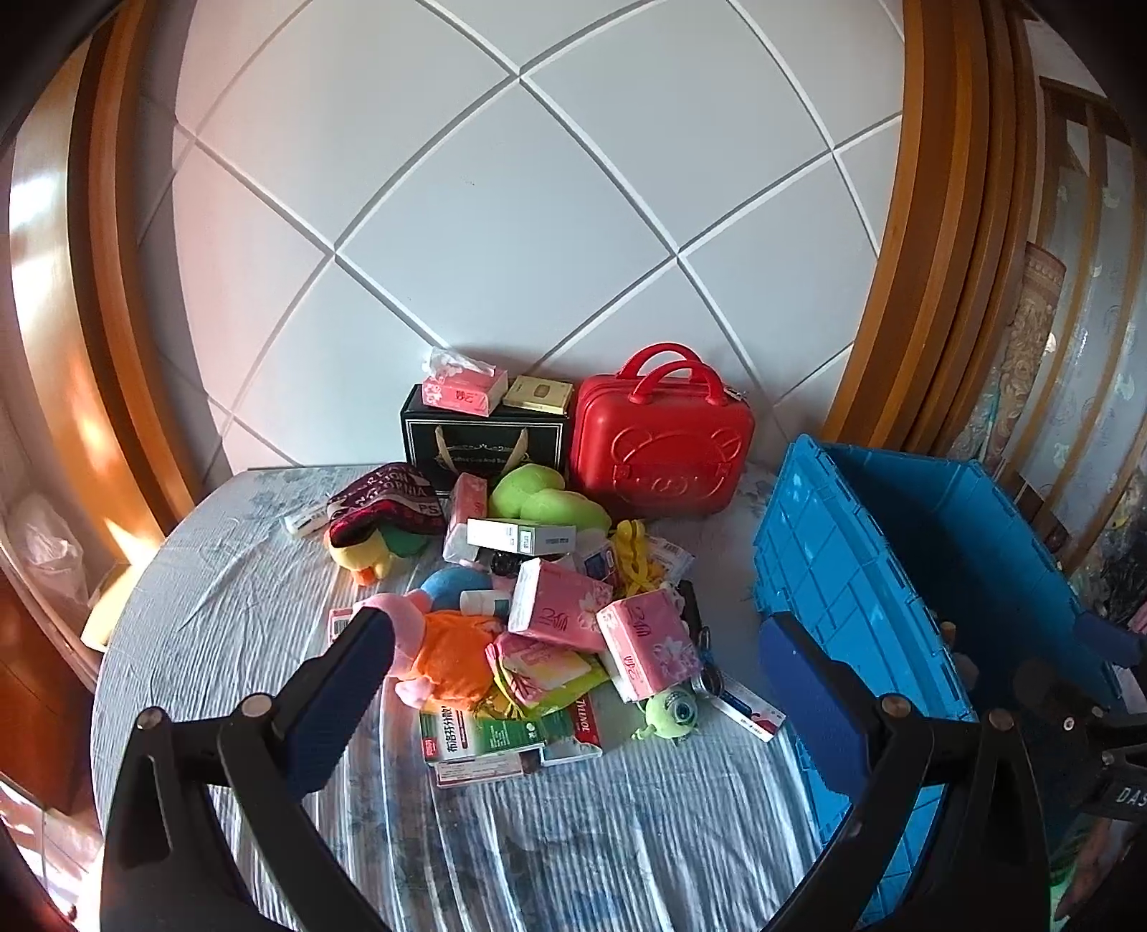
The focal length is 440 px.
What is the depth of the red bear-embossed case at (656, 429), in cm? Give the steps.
Actual size ≈ 30.5 cm
Edge pixels: (571, 427), (753, 433)
Size in pixels = √((753 − 571)² + (433 − 427)²) = 182 px
Depth = focal length × actual size / size in pixels = 440 × 30.5 / 182 = 73.7 cm
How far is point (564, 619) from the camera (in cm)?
49.6
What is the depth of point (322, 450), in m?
0.831
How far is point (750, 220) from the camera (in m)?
0.661
